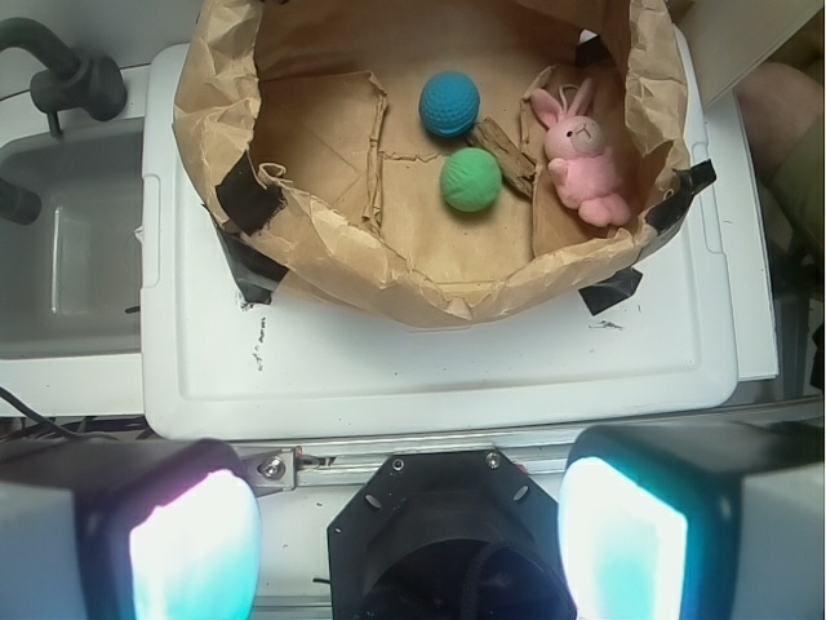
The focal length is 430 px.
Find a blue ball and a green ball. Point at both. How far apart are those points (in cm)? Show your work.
Blue ball: at (451, 103), depth ≈ 26.2 cm
Green ball: at (470, 178), depth ≈ 27.1 cm
Difference in the image plane ≈ 4.6 cm
Depth difference = 27.1 - 26.2 = 0.9 cm
Straight-line distance = sqrt(difference in the image plane^2 + depth difference^2) = sqrt(4.6^2 + 0.9^2) = 4.7 cm
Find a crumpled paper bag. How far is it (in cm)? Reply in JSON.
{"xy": [387, 278], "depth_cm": 16.9}
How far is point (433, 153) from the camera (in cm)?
29.6
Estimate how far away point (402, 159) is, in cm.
29.6
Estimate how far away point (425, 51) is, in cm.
29.7
